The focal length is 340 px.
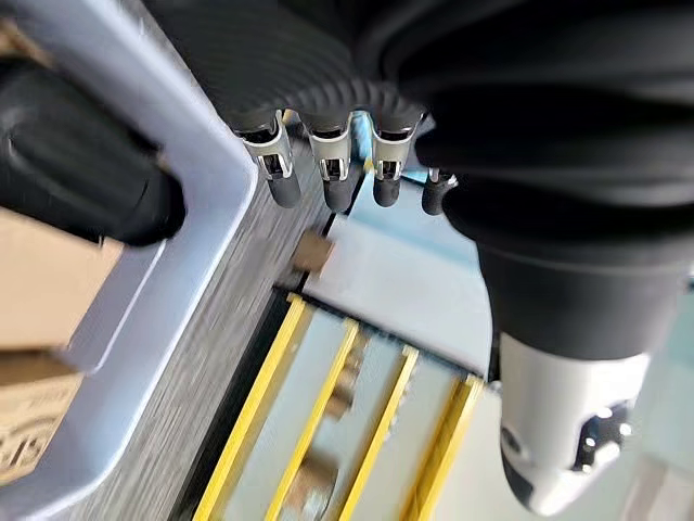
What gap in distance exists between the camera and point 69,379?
34.6cm

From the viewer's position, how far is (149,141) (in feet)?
1.130

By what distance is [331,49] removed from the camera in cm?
6.7

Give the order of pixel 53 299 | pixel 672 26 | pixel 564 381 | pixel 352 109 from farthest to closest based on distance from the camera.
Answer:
pixel 53 299
pixel 352 109
pixel 564 381
pixel 672 26

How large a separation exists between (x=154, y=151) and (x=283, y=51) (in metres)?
0.343

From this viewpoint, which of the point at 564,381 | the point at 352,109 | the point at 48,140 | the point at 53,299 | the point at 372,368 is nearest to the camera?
the point at 564,381

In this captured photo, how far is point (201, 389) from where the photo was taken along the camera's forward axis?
4.035 ft

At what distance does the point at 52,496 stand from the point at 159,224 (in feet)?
1.010

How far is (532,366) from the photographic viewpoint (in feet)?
0.215

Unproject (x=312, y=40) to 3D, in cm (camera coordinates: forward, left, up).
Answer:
(6.6, 0.8, 4.6)

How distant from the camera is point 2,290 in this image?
274mm

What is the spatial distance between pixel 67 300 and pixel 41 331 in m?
0.036

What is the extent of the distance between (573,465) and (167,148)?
0.429 metres

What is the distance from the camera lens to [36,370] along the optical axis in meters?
0.326

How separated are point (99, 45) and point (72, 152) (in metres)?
0.087

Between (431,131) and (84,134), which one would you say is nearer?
(431,131)

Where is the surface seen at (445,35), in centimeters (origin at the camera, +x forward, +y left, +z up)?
(5.4, -1.4, 3.9)

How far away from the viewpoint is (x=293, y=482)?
134.2cm

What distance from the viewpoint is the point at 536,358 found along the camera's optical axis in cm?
6.4

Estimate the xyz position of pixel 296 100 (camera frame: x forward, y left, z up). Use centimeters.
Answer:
(8.6, 1.5, 4.5)

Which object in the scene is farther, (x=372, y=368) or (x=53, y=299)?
(x=372, y=368)

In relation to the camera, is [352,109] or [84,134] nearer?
[352,109]
